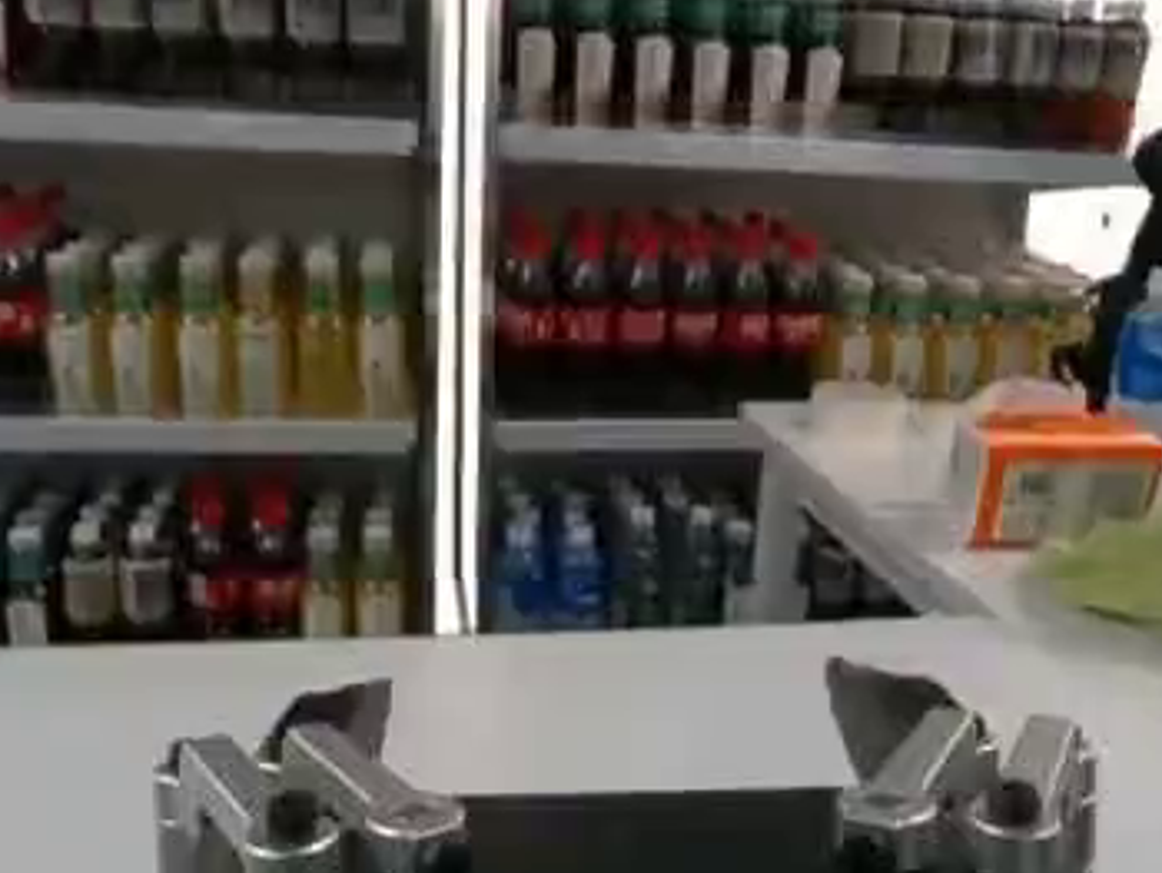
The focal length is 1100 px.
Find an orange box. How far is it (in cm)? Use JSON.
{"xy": [1054, 469], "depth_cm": 84.6}
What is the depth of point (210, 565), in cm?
137.5
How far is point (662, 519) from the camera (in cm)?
148.7
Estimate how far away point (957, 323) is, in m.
1.480
